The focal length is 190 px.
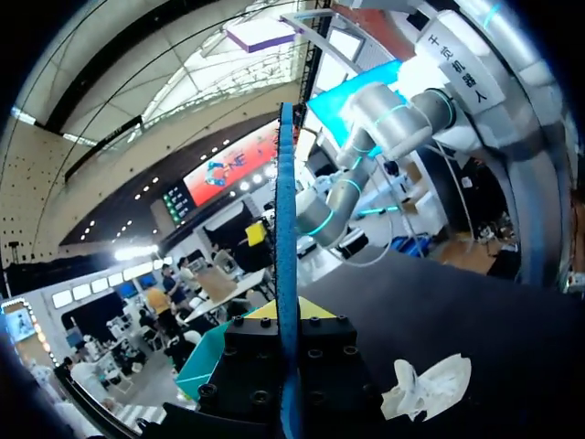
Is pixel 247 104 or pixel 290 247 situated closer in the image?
pixel 290 247

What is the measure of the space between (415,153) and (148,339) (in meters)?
6.413

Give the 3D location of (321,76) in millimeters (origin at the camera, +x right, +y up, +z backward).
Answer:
(606, 2929, -2983)

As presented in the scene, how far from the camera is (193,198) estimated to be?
20.432 ft

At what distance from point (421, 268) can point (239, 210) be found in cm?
666.1

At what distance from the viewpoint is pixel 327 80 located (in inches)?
115.79

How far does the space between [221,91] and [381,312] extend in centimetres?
608.3

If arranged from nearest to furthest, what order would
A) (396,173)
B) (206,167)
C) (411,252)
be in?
(411,252) → (396,173) → (206,167)

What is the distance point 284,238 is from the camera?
0.081 metres

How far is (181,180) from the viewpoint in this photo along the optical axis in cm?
610.8

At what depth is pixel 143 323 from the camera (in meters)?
3.414

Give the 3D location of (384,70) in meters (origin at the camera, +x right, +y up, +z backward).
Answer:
(0.793, 1.297, -1.105)

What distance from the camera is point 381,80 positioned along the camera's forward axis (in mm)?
1132

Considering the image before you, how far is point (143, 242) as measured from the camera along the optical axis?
5637mm

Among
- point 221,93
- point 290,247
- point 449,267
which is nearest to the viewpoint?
point 290,247

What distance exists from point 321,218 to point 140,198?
7481 mm

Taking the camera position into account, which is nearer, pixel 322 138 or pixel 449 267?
pixel 449 267

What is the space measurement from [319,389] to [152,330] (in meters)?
5.576

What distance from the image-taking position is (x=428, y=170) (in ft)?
4.969

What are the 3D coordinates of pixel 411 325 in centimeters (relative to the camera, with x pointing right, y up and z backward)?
(30.8, -25.6, -37.2)

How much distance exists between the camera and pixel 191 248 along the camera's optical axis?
20.512ft

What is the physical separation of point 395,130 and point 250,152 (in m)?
6.577
